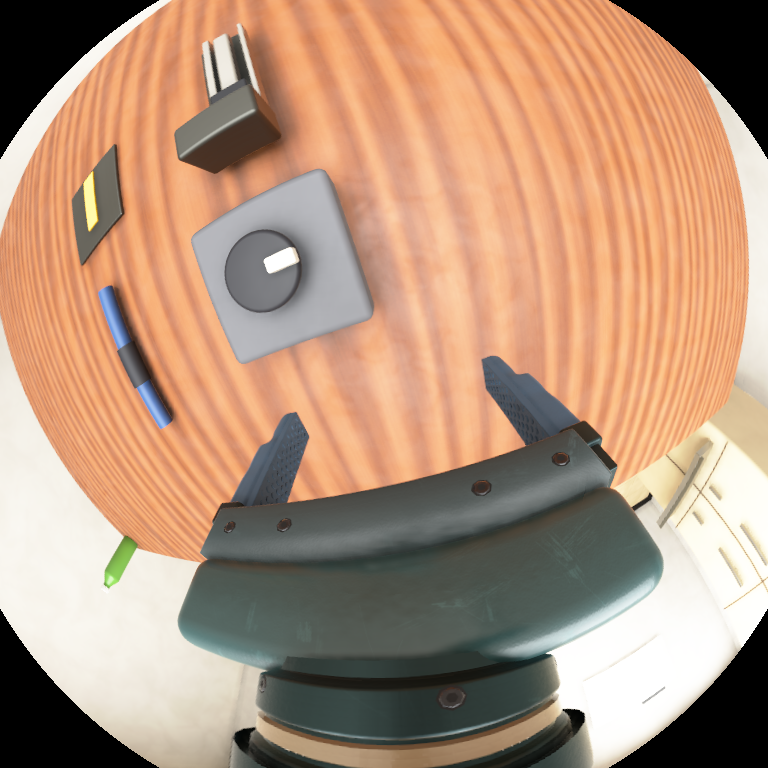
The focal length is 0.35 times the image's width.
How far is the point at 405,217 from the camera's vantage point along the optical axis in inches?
8.64

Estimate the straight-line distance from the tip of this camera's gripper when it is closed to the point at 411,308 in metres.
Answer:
0.14

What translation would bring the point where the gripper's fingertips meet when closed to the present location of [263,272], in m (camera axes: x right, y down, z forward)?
(-0.093, -0.092, 0.021)

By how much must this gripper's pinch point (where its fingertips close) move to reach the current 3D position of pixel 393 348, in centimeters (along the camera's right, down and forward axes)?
(0.6, -4.7, 12.5)

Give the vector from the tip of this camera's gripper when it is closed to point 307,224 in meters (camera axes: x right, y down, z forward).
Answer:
(-0.063, -0.134, 0.026)

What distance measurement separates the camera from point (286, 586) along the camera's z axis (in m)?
0.04

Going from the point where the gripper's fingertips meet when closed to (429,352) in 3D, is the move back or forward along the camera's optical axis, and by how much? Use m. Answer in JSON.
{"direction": "forward", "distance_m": 0.128}

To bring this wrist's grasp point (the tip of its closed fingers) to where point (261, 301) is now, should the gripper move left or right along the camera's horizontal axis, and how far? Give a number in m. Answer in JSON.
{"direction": "left", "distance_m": 0.097}

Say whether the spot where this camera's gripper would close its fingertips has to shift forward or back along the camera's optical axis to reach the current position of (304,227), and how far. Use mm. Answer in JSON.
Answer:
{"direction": "forward", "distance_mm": 27}

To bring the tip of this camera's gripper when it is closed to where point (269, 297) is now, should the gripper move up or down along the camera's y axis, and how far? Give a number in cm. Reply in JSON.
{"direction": "up", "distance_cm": 7.5}

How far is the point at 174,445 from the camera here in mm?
339

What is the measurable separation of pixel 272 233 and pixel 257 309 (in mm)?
59

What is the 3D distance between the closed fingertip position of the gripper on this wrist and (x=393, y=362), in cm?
13.6

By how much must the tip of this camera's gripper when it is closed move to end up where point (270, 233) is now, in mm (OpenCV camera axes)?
(-86, -119, 9)

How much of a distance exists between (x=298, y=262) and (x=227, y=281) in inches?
2.41

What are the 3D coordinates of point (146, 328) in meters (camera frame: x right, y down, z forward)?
(-0.318, -0.074, 0.254)

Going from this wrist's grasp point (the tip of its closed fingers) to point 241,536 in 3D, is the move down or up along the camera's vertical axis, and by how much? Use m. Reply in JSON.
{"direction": "down", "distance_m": 0.033}

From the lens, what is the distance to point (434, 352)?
280mm

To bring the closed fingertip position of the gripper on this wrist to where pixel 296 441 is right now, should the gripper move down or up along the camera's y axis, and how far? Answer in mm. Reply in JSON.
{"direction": "down", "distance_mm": 23}

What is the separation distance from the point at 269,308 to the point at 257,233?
0.06 meters
